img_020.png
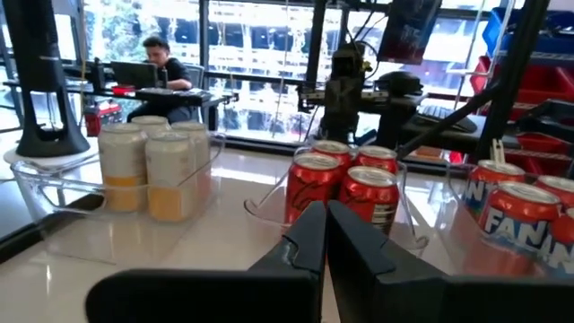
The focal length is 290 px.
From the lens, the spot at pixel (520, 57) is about 0.607 m away.
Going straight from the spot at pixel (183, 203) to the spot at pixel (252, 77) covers 2.977 m.
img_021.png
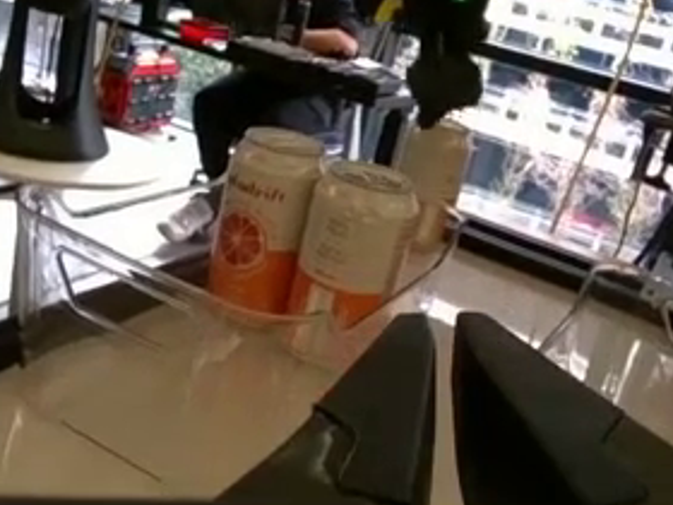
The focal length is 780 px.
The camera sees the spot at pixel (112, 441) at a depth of 0.387 m.
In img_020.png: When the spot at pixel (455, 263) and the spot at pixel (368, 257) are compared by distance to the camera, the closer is the spot at pixel (368, 257).
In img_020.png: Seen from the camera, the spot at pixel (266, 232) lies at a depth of 0.422 m.
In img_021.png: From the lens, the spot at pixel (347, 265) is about 0.463 m away.
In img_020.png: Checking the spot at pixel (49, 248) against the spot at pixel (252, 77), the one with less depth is the spot at pixel (49, 248).
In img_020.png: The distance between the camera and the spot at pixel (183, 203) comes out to 0.413 m.
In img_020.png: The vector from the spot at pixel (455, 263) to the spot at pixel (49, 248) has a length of 0.515 m.
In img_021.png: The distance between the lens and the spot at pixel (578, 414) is 0.073 m.
